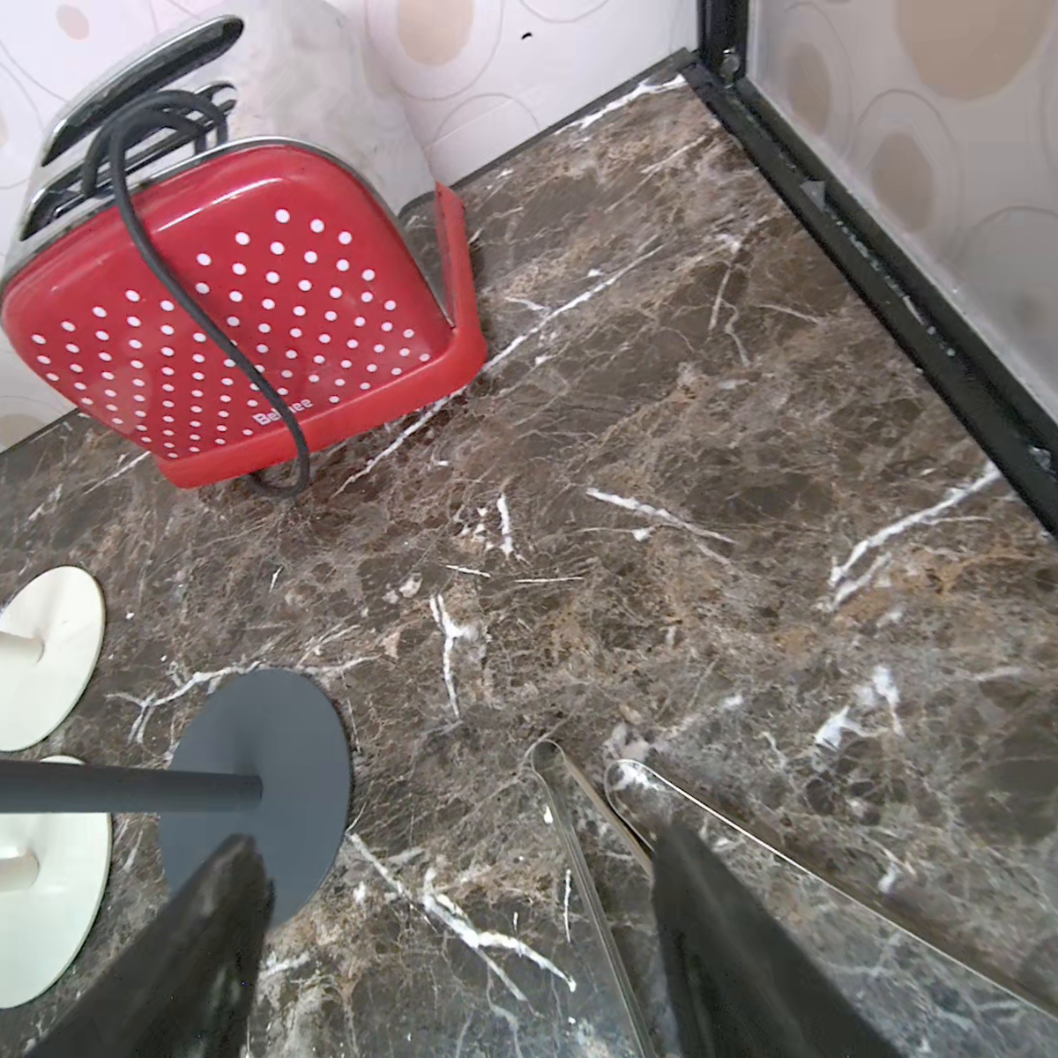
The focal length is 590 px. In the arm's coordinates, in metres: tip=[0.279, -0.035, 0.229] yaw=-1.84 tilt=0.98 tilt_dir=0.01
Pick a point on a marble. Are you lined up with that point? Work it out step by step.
Marble: at (692, 553)
Where the gripper would land if it went straight down: (633, 851)
Offset right in the picture ≈ 0.047 m
Offset up in the picture ≈ 0.134 m
Picture right, in the arm's axes = (cos(yaw), sin(yaw)) = (cos(-1.84), sin(-1.84)) = (-0.266, -0.964)
Picture up, in the arm's axes = (-sin(yaw), cos(yaw)) = (0.964, -0.266)
Move = offset right × picture right + offset up × picture up = 0.047 × (-0.266, -0.964) + 0.134 × (0.964, -0.266) = (0.117, -0.081) m
New position = tip + move = (0.279, -0.035) + (0.117, -0.081) = (0.396, -0.116) m
Distance to move = √(0.117² + (-0.081)²) = 0.142 m
Lined up (within 0.02 m)? 0.142 ≥ 0.02, so no
